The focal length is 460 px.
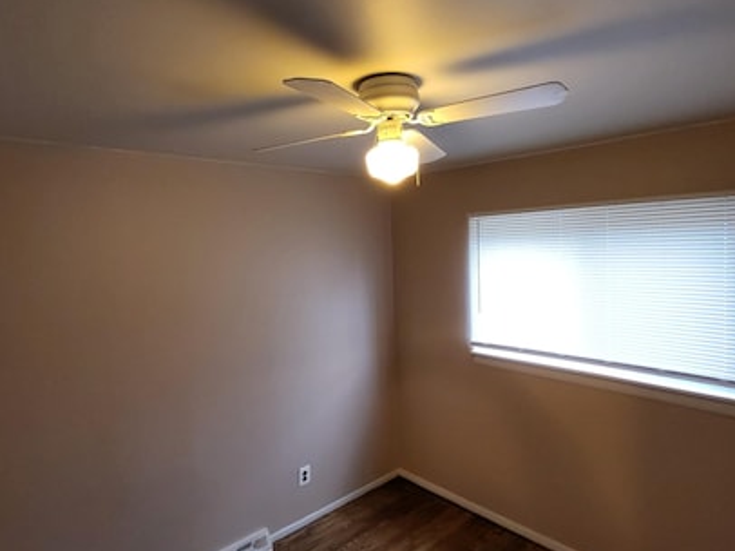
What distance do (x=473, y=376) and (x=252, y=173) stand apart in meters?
1.96

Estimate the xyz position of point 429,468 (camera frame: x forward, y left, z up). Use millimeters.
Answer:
(3522, -462, -1414)

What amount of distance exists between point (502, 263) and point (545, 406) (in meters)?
0.90

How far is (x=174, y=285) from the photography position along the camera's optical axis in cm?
250

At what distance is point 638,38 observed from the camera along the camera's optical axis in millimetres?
1227

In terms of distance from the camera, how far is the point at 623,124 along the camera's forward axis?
2.12m

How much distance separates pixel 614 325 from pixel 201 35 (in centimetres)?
241

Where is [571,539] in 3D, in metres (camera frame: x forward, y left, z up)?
(2.76, -1.17, -1.50)

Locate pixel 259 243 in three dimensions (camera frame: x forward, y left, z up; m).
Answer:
(2.83, 0.67, 0.21)

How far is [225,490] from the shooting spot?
2742 millimetres

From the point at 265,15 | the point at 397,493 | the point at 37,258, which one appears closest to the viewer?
the point at 265,15

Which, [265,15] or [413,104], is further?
[413,104]

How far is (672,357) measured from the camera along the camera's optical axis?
234 cm

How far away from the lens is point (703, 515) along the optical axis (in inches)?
89.0

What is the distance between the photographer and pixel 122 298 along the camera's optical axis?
7.60 feet

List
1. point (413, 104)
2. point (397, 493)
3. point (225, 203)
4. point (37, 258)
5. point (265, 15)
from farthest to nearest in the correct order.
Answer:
point (397, 493) → point (225, 203) → point (37, 258) → point (413, 104) → point (265, 15)

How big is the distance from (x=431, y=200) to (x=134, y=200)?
6.35 ft

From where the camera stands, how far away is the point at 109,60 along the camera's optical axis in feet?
4.12

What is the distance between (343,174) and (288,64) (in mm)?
1931

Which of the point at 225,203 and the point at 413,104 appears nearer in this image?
the point at 413,104

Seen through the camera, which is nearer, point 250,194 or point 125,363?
point 125,363

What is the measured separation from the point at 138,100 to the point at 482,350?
2465mm

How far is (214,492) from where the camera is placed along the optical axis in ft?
8.84
